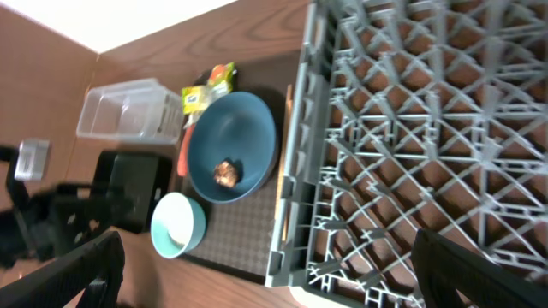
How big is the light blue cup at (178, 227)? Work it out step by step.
True span ~ 12.2 cm
Edge pixels: (178, 192), (178, 255)
Span in pixels = 255 - 192 = 63 px
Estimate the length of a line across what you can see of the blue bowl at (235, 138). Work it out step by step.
True span ~ 19.8 cm
Edge pixels: (232, 93), (232, 200)
Span in pixels = 200 - 93 = 107 px
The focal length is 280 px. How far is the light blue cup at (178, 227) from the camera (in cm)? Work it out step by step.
Distance = focal length * true span / span in pixels = 280 * 12.2 / 63 = 54.2 cm
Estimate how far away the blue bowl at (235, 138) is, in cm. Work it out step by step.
Distance = focal length * true span / span in pixels = 280 * 19.8 / 107 = 51.8 cm
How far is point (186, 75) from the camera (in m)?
0.696
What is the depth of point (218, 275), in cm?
50.1
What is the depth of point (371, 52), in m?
0.432
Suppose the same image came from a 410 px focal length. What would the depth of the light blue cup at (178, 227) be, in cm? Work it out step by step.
Distance = focal length * true span / span in pixels = 410 * 12.2 / 63 = 79.4 cm
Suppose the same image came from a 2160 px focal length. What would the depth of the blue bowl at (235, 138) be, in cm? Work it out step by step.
Distance = focal length * true span / span in pixels = 2160 * 19.8 / 107 = 399.7 cm
